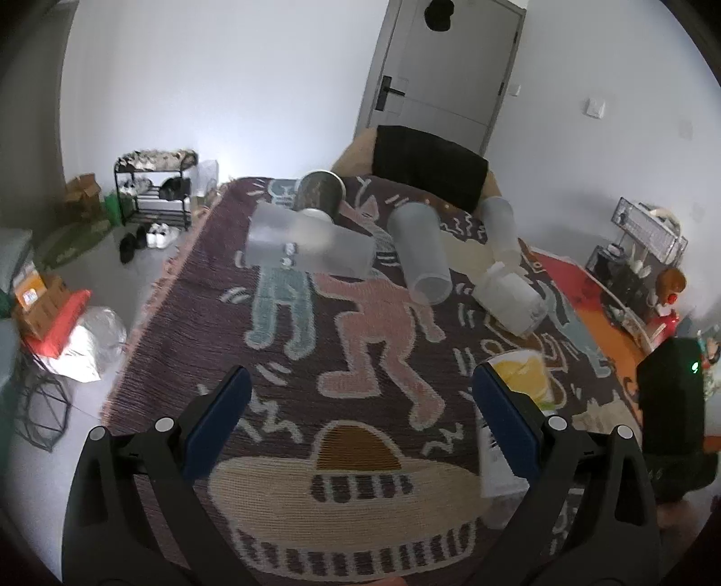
The point at (492, 123) and the point at (209, 120): distance (centimeters)? Round it. 188 centimeters.
Please tell me the depth of the dark cup at (318, 194) as seen from the camera. In centimeters, please. Round it. 39 centimeters.
I'd like the distance from the camera to the grey door at (442, 81). In centimeters, please. Round it. 131 centimeters.
What's nearer the camera in this picture, the black cushion at (428, 167) or the shoe rack at (153, 189)? The black cushion.
In terms of distance from the camera, does the point at (287, 284) exceed the point at (492, 123)? No.
Guess how far the point at (209, 120) is from the lens. In centimeters, please. Round it. 135 centimeters.
